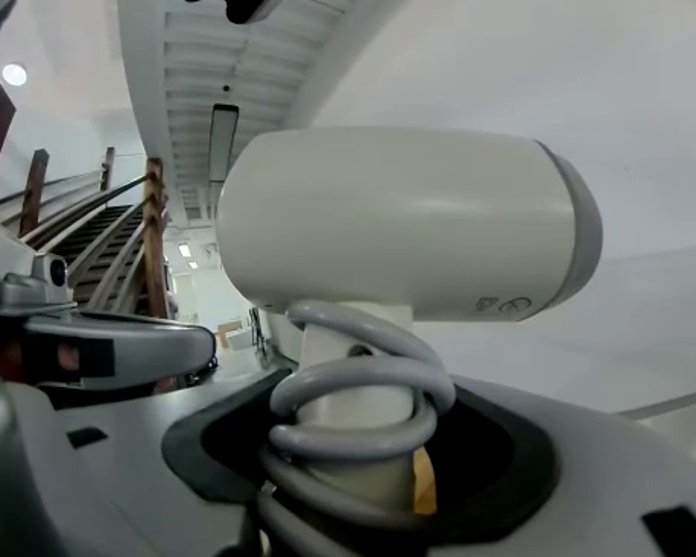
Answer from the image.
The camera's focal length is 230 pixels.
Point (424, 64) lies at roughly 66.3 cm from the camera.
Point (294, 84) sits 160.9 cm from the camera.
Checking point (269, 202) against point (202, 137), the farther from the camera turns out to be point (202, 137).
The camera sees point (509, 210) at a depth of 5.1 cm.
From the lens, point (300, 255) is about 6.5 cm away.
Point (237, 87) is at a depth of 147.4 cm.
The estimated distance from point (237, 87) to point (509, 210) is 234.1 cm.
